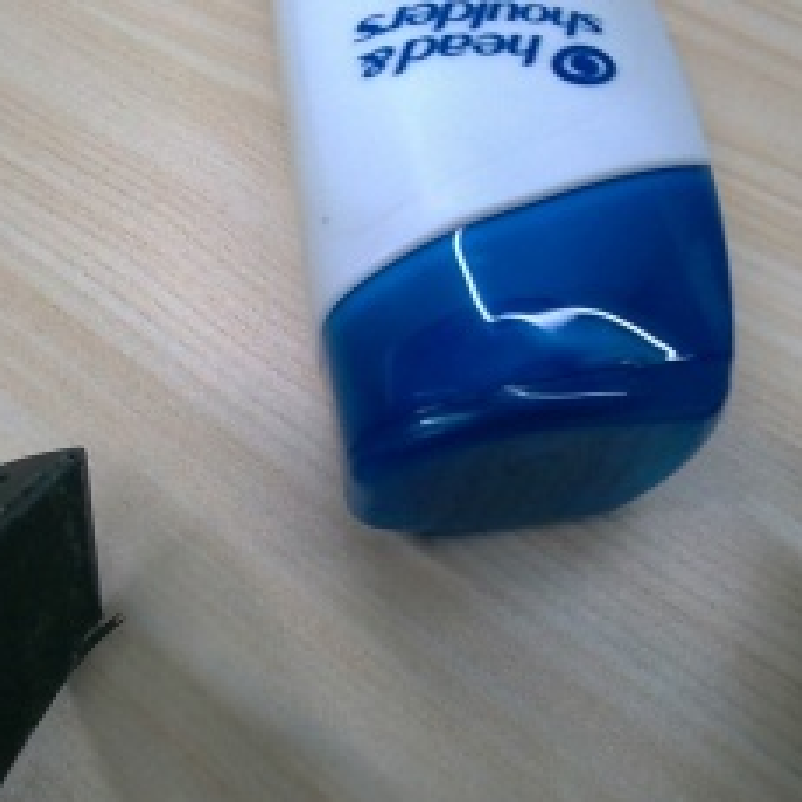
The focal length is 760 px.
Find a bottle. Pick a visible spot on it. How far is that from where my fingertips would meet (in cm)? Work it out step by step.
Where the fingertips would meet: pixel (447, 464), depth: about 11.2 cm
Bottle: pixel (516, 225), depth: about 8.0 cm
Ahead = object depth - fingertip depth = 8.0 - 11.2 = -3.2 cm
Right of the fingertips: about 0.5 cm
Down from the fingertips: about -2.7 cm
Total distance = sqrt(ahead^2 + right^2 + down^2) = sqrt((-3.2)^2 + 0.5^2 + (-2.7)^2) = 4.2 cm
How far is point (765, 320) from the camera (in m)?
0.117
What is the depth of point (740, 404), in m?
0.110
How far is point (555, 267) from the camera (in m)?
0.079
